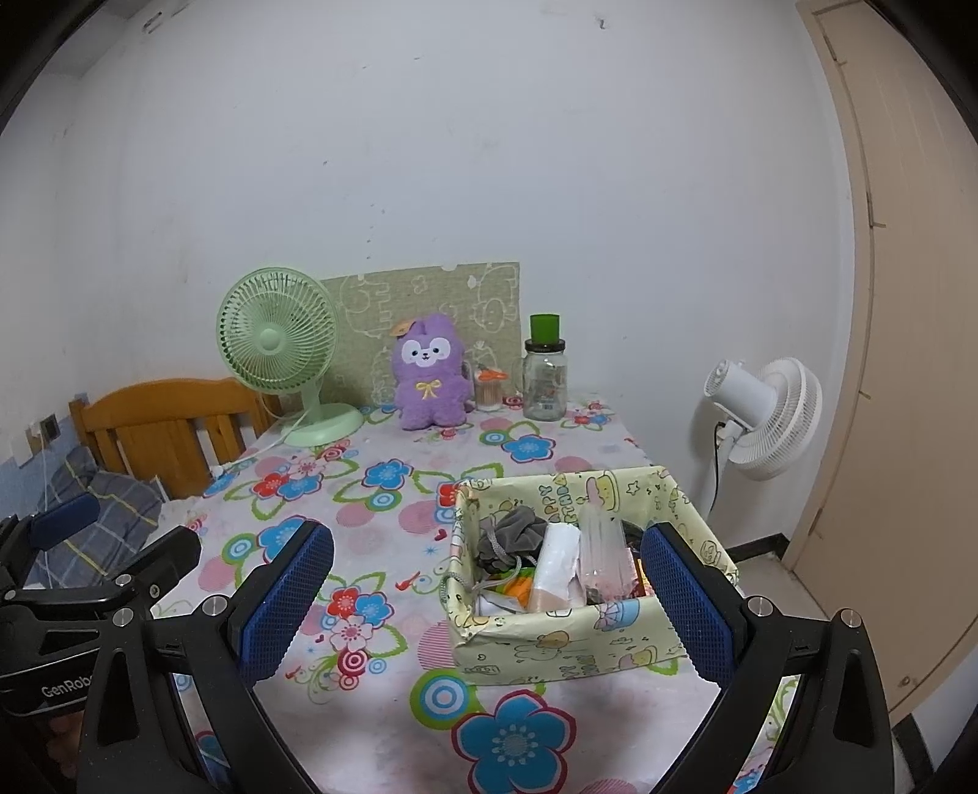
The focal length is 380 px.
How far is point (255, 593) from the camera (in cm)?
7.0
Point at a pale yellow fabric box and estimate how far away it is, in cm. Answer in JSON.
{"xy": [606, 637], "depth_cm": 20.0}
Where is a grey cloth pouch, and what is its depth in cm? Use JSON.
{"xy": [518, 533], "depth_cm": 28.3}
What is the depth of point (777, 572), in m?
1.030
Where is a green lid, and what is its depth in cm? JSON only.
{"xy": [544, 326], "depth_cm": 62.5}
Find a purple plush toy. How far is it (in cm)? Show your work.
Position in the image: (433, 393)
Opposite edges: (393, 374), (460, 368)
Apparent span = sqrt((460 - 393)^2 + (374 - 368)^2) = 67 px
True span: about 12.5 cm
Depth = focal length * true span / apparent span = 380 * 12.5 / 67 = 70.9 cm
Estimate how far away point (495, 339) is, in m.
0.769
